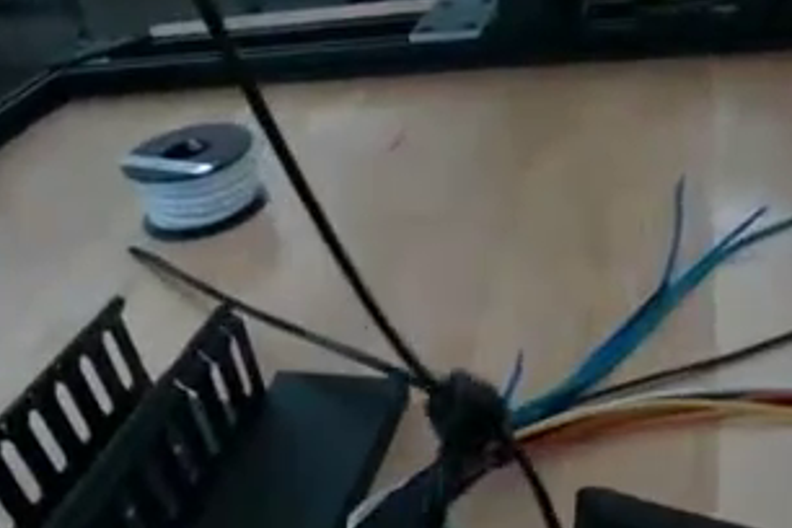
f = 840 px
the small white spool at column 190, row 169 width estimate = 0.06 meters
